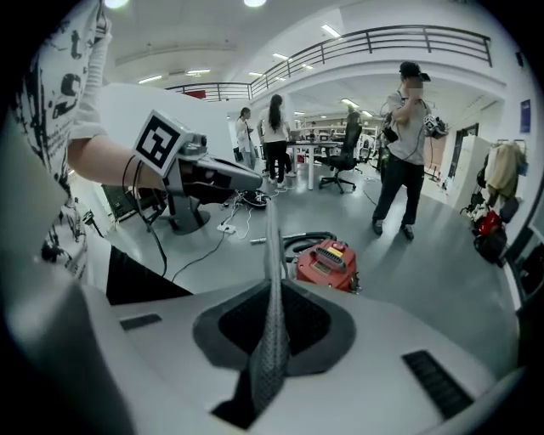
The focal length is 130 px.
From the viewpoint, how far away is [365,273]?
796 millimetres

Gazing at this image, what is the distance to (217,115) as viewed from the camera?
327.4cm

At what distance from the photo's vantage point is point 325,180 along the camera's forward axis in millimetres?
2321

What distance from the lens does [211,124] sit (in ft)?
10.666

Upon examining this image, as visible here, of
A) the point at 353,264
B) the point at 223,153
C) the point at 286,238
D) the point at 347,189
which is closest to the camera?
the point at 353,264

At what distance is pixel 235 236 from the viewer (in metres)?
1.305

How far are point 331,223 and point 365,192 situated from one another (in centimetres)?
124.7

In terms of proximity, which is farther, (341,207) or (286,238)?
(341,207)

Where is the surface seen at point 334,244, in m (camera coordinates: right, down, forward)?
(0.259, 0.127, 0.535)

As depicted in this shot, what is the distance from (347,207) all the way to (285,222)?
2.853 ft

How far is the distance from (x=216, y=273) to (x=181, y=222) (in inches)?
46.86

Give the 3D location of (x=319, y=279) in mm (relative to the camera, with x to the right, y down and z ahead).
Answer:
(146, 216, 398)

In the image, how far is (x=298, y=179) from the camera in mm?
2709

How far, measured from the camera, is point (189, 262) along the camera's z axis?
1.025m

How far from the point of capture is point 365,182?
2.376 metres

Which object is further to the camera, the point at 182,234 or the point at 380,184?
the point at 380,184

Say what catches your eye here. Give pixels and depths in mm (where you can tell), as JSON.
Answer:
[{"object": "person", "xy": [405, 145]}, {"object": "vacuum cleaner", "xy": [330, 262], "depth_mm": 430}, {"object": "mesh-like bag", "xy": [270, 331]}]

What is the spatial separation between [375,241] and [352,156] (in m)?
1.343
